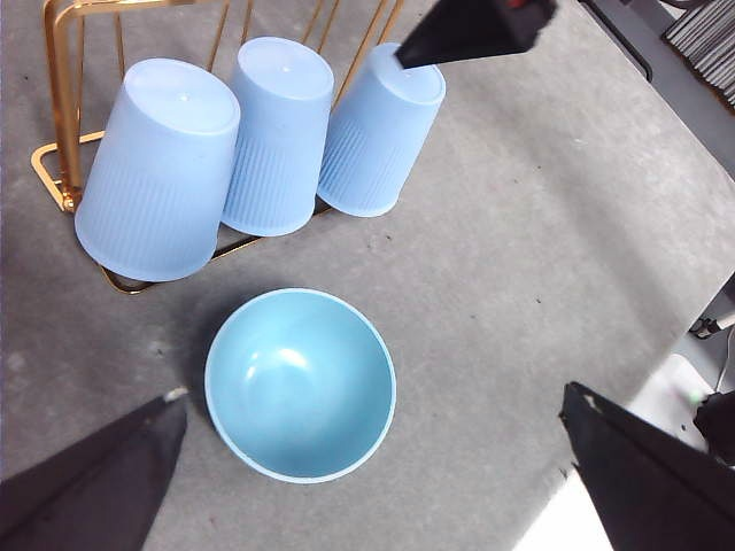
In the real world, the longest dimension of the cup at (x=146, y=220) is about 12.8 centimetres.
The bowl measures 11.9 centimetres across.
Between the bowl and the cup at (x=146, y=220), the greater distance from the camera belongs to the bowl.
